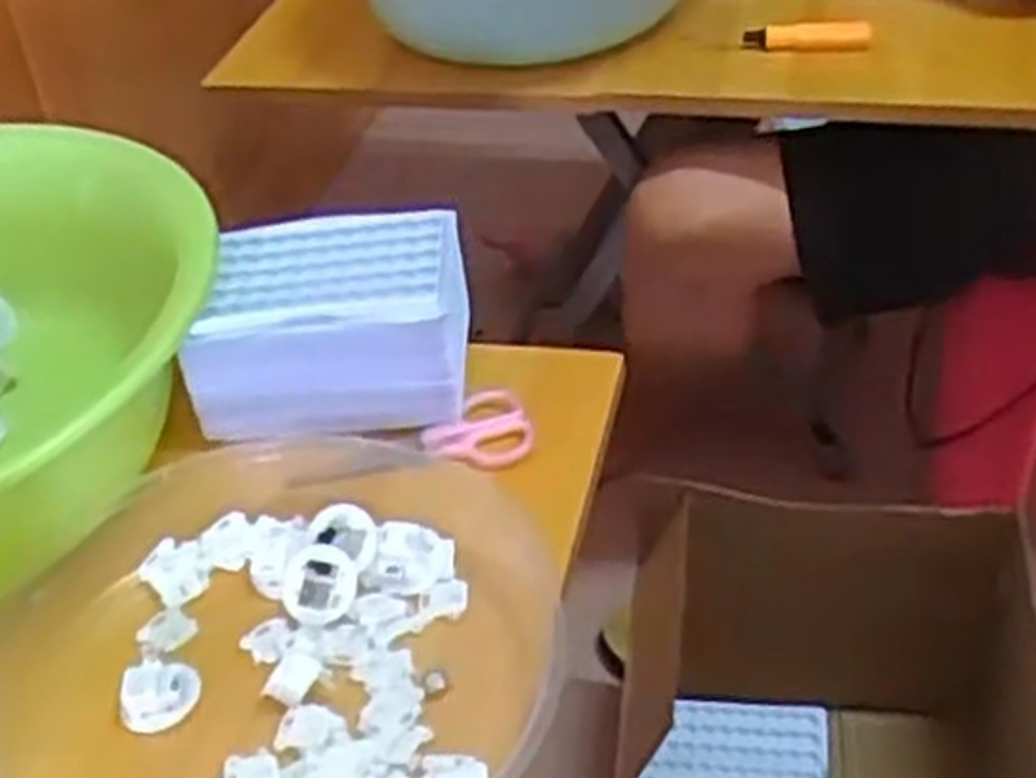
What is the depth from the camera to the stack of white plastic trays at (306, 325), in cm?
67.5
